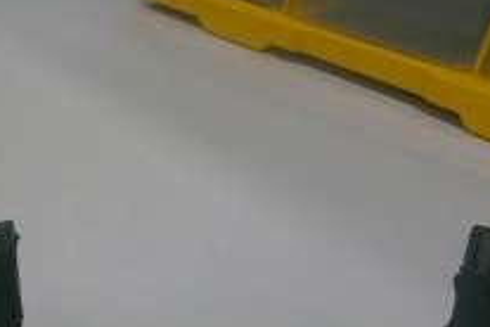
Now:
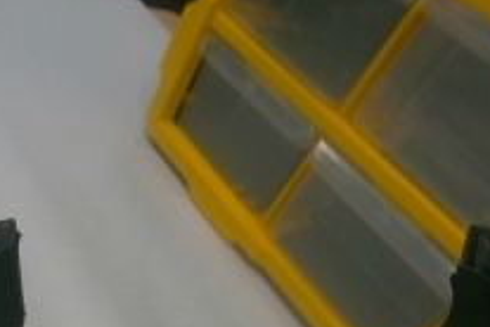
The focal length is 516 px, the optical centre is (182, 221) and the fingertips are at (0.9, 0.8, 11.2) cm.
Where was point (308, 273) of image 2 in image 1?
[353, 30]
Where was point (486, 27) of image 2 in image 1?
out of view
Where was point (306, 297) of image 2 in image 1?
[360, 52]
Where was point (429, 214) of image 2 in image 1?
out of view
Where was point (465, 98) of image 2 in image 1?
out of view
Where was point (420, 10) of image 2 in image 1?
out of view
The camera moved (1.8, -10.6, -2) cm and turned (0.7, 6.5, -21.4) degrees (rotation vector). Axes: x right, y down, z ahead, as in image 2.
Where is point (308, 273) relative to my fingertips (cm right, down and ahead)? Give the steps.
Same point in image 1: (353, 30)
Lens distortion: small
Without the rotation = (353, 30) rotated by (-0.7, -6.5, 21.4) degrees = (345, 106)
Parallax in y = 106 - 273 = -167 px
Pixels from centre = 106 - 221 = -115 px
Depth = (focal length * move down - pixels from centre * move ahead) / parallax = (516 * (-10.6) - (-115) * (-2)) / (-167) = (-5469.6 - 230) / (-167) = -5699.6 / (-167) = 34.1 cm
Right of the camera = (x - centre x) * depth / focal length = (308 - 182) * 34.1 / 516 = 8.3 cm
Down from the camera = (y - centre y) * depth / focal length = (273 - 221) * 34.1 / 516 = 3.4 cm
Offset = (right, down, depth) - fingertips = (8.3, 3.4, 34.1) - (0.9, 0.8, 11.2) = (7.4, 2.6, 22.9) cm
Between the fingers? no
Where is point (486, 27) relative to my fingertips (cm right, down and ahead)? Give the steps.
Same point in image 1: out of view, so can't triangulate
Depth by eye ≈ 23.9 cm
Right of the camera ≈ 14.2 cm
Down from the camera ≈ -9.1 cm
Offset = (right, down, depth) - fingertips = (14.2, -9.1, 23.9) - (0.9, 0.8, 11.2) = (13.3, -9.9, 12.7) cm
Between the fingers? no
